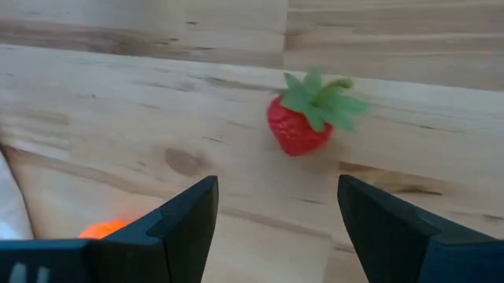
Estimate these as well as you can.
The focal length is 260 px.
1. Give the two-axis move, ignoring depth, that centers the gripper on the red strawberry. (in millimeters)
13 to the right and 19 up
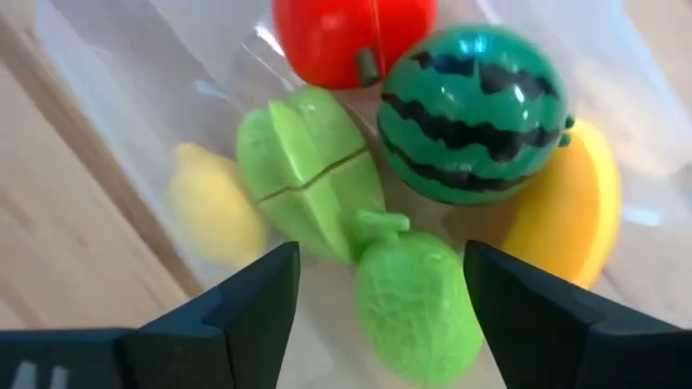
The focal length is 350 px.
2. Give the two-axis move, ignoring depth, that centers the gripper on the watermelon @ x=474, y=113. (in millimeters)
23 to the right and 43 up
